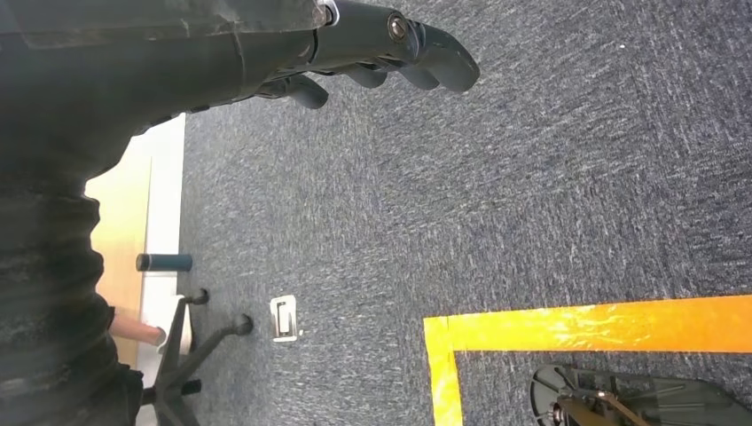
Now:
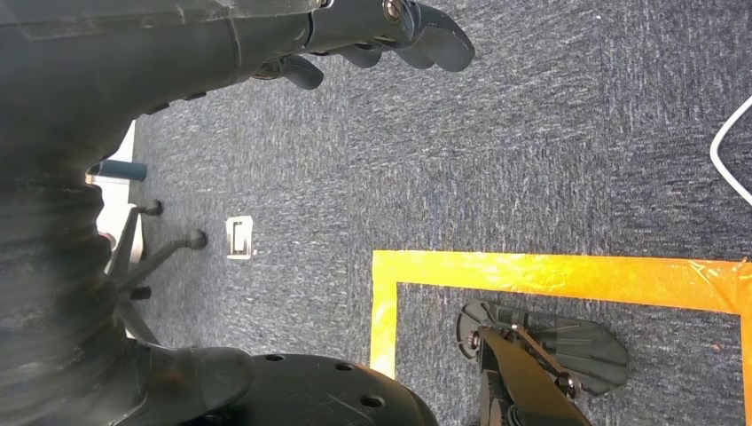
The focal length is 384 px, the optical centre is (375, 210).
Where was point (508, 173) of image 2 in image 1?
[557, 218]
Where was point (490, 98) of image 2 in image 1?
[523, 143]
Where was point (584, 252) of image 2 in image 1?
[667, 296]
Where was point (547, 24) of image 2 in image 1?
[568, 62]
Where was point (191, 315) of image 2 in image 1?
[242, 406]
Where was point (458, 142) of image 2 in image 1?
[497, 193]
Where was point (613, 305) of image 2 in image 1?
[720, 357]
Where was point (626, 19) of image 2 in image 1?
[653, 43]
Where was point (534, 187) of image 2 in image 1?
[589, 229]
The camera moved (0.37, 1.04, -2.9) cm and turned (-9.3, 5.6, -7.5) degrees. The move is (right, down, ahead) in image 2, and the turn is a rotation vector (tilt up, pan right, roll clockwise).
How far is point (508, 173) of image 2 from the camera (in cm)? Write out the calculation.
In image 1: (557, 218)
Lens distortion: small
Corrected for the turn = (557, 218) rotated by (9.3, -5.6, 7.5) degrees = (515, 177)
Disparity in x = 515 - 508 = 7 px, too small to triangulate
Estimated depth ≈ 70.6 cm
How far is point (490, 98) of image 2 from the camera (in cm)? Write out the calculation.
In image 1: (523, 143)
Lens distortion: small
Corrected for the turn = (523, 143) rotated by (9.3, -5.6, 7.5) degrees = (498, 98)
Disparity in x = 498 - 490 = 8 px, too small to triangulate
Estimated depth ≈ 74.1 cm
